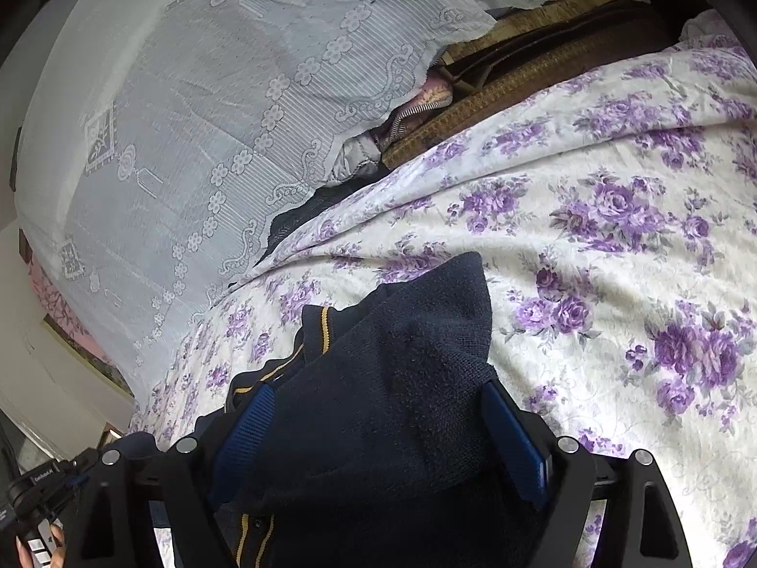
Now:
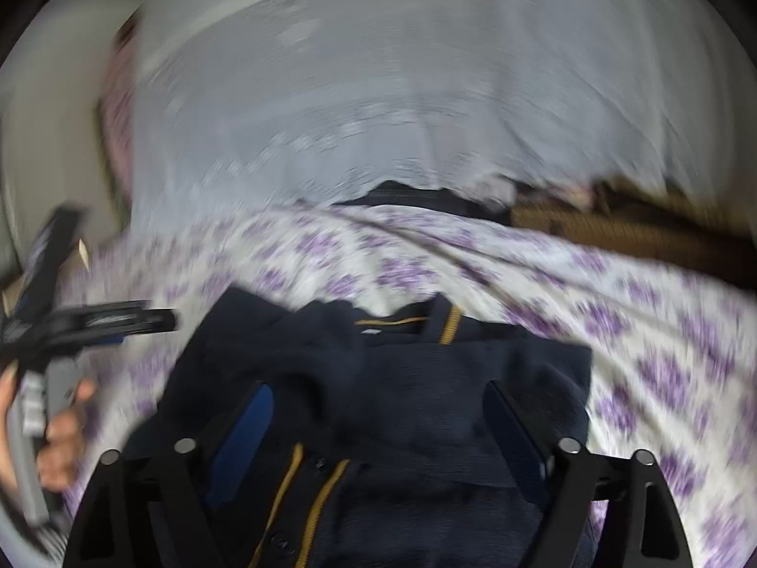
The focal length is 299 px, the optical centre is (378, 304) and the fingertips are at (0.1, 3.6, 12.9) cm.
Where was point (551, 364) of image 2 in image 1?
[422, 313]
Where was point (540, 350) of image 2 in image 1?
[405, 303]
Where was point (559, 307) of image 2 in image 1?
[432, 228]
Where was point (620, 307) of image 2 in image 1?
[500, 173]
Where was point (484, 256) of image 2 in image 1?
[348, 232]
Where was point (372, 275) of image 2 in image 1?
[278, 320]
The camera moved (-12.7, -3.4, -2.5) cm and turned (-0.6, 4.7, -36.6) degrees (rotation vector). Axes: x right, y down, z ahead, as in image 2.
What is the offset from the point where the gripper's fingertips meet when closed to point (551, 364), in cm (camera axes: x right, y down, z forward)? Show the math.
Match in image 1: (422, 313)
Lens distortion: too large to triangulate
Depth by eye ~ 19.6 cm
Right of the camera ~ 13.1 cm
Down from the camera ~ 4.6 cm
From the fingertips = (right, down, depth) - fingertips = (13.1, 4.6, 19.6) - (0.1, 3.6, 12.9) = (13.0, 1.0, 6.7) cm
Would the fingertips close on that exact spot? no
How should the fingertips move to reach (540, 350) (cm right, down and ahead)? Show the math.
Match in image 1: (405, 303)
Lens distortion: too large to triangulate
Depth by eye ~ 20.8 cm
Right of the camera ~ 12.7 cm
Down from the camera ~ 3.6 cm
From the fingertips = (right, down, depth) - fingertips = (12.7, 3.6, 20.8) - (0.1, 3.6, 12.9) = (12.6, 0.0, 7.9) cm
Would the fingertips close on that exact spot? no
